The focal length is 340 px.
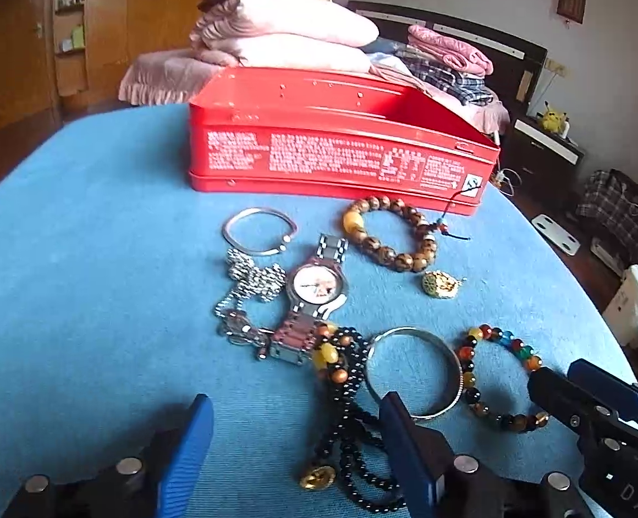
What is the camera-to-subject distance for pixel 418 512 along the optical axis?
59mm

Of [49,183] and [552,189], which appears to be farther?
[552,189]

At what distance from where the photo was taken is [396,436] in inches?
3.30

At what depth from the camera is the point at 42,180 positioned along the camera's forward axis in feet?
0.789

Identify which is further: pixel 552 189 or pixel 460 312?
pixel 552 189

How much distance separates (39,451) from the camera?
82mm

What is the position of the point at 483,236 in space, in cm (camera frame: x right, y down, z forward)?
(13.3, -2.2, 25.2)

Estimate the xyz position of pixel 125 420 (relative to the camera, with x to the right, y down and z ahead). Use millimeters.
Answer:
(-75, 60, 103)

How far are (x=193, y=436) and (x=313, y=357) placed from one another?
0.062m

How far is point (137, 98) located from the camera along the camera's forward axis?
5.311ft

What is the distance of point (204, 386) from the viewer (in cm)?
12.2

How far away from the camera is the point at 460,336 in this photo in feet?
0.539

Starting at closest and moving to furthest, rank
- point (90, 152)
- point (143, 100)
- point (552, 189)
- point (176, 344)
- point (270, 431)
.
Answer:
point (270, 431) → point (176, 344) → point (90, 152) → point (143, 100) → point (552, 189)

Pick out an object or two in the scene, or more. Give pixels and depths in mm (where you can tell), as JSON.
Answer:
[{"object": "blue table", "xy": [77, 267], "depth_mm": 161}, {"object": "wooden bracelet", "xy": [393, 234]}, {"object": "empty red tin", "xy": [341, 157], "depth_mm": 233}]

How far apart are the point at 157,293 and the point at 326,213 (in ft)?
0.413

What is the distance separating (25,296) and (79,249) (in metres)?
0.047

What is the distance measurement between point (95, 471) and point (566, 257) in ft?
5.969

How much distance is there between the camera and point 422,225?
8.87 inches
